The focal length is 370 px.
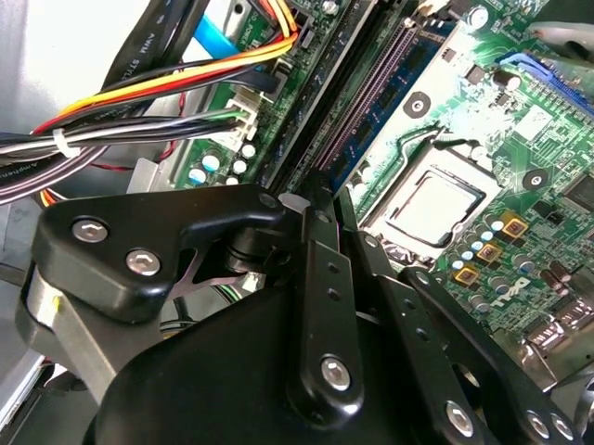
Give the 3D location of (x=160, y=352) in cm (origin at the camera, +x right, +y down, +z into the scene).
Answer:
(-2.4, 2.3, 6.4)

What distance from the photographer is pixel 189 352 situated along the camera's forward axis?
65mm

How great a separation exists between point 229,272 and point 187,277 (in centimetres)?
1.6

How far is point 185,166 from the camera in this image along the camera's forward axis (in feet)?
0.590

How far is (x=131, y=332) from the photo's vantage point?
0.231 feet

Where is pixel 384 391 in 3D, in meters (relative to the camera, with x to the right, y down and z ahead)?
(0.019, 0.036, 0.077)

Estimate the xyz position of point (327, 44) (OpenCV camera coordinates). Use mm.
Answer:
(12, -67, 140)

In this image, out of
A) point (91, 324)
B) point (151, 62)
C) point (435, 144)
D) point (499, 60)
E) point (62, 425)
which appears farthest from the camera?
point (62, 425)

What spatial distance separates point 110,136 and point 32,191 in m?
0.036

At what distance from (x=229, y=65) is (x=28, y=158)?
0.227ft

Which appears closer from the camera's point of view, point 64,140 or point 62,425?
point 64,140

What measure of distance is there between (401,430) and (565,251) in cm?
19.0

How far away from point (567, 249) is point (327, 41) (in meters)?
0.176

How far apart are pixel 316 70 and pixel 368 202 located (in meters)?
0.070

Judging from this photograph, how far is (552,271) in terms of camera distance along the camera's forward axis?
0.682ft

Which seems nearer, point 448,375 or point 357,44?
point 448,375

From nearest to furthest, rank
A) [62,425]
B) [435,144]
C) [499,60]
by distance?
[499,60]
[435,144]
[62,425]

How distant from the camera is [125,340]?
6.8 cm

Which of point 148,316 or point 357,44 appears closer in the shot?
point 148,316

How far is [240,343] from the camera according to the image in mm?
72

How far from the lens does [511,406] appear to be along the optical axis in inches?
3.32

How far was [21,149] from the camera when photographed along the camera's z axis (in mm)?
111

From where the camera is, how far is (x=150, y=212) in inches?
3.43
